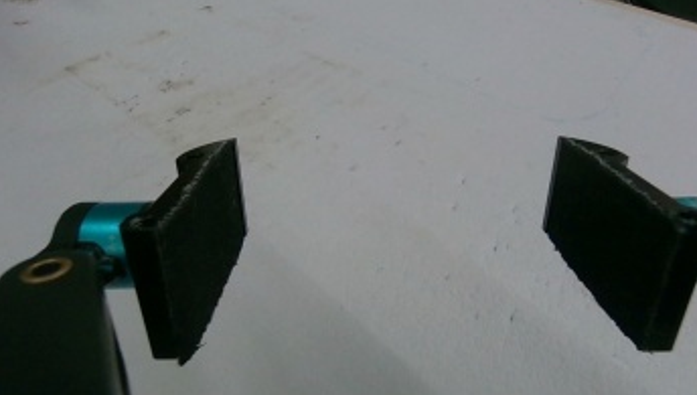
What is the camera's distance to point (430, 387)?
15.0 cm

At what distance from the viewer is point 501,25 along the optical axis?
342 millimetres

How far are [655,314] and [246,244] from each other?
0.497 feet

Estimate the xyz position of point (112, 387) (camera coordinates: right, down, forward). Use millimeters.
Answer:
(-26, 21, 49)

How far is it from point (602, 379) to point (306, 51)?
257 mm

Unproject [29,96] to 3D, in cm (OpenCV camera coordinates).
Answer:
(-19.3, -6.1, 26.8)

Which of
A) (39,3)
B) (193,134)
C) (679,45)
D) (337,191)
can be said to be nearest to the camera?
(337,191)

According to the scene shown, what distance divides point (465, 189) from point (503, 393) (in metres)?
0.098

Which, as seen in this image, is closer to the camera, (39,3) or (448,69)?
(448,69)

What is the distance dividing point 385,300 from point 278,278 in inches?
1.74

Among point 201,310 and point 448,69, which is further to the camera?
point 448,69

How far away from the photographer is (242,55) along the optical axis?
0.304m

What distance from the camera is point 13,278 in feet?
0.218

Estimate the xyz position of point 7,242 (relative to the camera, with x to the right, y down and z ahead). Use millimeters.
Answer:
(-146, 19, 192)

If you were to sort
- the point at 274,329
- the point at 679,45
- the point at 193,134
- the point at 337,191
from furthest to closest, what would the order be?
1. the point at 679,45
2. the point at 193,134
3. the point at 337,191
4. the point at 274,329

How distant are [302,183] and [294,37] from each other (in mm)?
153

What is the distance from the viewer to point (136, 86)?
0.906ft

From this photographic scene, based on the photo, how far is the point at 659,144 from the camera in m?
0.241

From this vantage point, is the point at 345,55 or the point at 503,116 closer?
the point at 503,116

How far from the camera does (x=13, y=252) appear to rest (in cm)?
18.9

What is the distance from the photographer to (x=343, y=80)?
283mm

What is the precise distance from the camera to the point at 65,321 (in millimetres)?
58

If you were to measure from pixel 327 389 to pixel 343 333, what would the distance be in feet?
0.069
